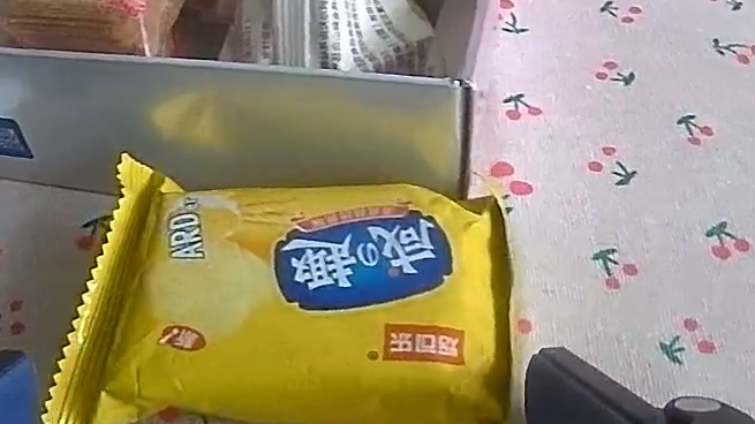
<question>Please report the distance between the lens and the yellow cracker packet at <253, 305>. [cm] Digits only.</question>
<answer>15.9</answer>
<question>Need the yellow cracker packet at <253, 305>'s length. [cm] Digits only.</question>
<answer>8.3</answer>
